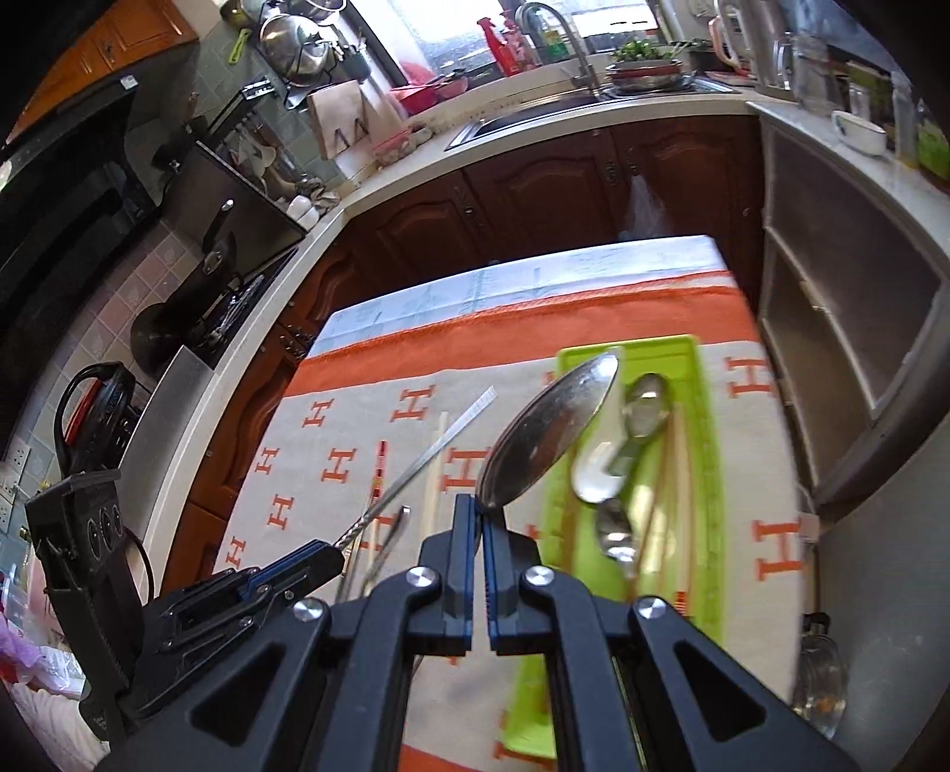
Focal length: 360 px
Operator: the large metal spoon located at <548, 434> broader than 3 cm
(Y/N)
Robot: N
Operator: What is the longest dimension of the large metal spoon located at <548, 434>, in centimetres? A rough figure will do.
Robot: ~6 cm
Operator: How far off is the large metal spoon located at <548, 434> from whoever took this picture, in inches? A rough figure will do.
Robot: ~4 in
